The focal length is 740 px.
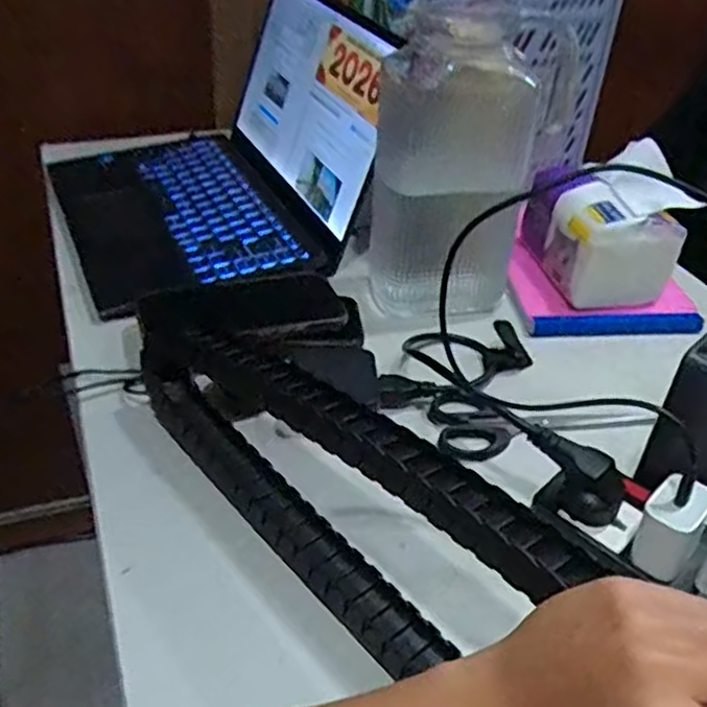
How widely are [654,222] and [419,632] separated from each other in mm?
426

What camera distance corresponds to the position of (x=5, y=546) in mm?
1479

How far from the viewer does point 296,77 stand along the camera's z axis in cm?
82.7

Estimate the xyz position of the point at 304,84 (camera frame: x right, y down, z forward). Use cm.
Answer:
(-5.4, -29.6, 81.4)

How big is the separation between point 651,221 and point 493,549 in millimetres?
424

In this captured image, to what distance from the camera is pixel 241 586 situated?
1.515ft

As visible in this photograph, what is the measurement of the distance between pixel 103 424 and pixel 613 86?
1012mm

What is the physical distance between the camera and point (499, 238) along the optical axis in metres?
0.659

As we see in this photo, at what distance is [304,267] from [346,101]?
17.6 centimetres

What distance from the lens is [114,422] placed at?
55.2 centimetres

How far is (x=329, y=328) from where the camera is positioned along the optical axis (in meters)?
0.622

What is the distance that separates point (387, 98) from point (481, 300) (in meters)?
0.196

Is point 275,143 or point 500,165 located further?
point 275,143

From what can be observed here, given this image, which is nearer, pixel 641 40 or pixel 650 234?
pixel 650 234

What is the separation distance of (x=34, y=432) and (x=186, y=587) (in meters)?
0.876

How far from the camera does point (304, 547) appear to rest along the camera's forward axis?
1.465 feet

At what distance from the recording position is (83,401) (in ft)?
1.853

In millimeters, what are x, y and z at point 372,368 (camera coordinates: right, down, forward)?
(15, 11, 577)

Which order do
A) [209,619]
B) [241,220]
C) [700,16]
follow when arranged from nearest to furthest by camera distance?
[209,619], [241,220], [700,16]

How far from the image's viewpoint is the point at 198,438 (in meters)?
0.506

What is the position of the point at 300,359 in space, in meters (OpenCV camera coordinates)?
(-0.043, 0.005, 0.603)

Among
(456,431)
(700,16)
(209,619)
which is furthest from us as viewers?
(700,16)
